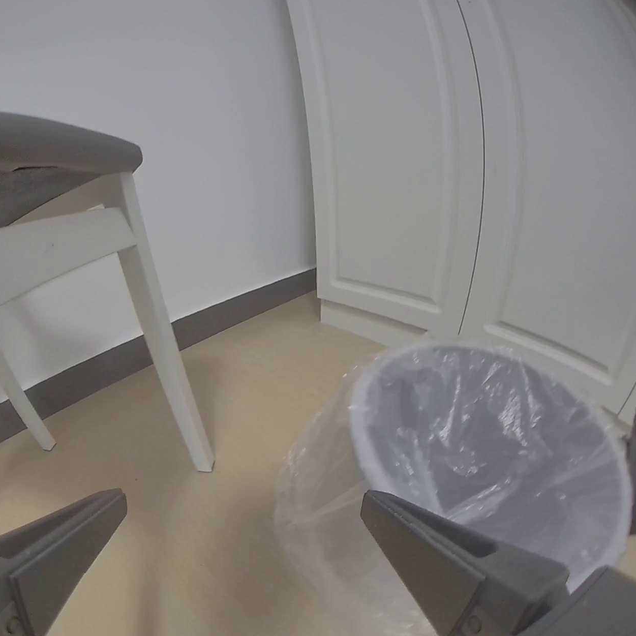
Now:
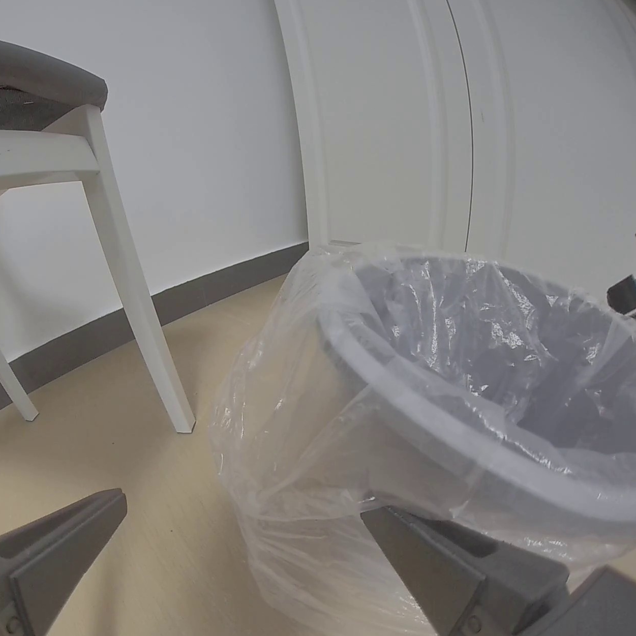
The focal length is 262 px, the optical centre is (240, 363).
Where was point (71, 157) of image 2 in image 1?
[110, 238]
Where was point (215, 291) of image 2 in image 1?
[224, 319]
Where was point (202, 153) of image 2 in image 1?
[216, 184]
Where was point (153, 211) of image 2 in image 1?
[167, 243]
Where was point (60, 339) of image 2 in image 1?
[75, 368]
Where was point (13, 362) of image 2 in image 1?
[28, 389]
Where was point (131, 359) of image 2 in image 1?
[146, 386]
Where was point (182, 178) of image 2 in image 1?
[196, 209]
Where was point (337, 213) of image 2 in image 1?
[346, 251]
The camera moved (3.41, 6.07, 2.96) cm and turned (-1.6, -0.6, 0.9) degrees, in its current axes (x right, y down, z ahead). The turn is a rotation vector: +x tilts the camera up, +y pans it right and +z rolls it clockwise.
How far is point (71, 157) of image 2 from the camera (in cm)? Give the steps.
Same point in image 1: (110, 238)
Lens distortion: too large to triangulate
Estimated depth ≈ 15.2 cm
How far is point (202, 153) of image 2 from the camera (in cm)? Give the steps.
Same point in image 1: (216, 184)
Lens distortion: too large to triangulate
Estimated depth ≈ 58.0 cm
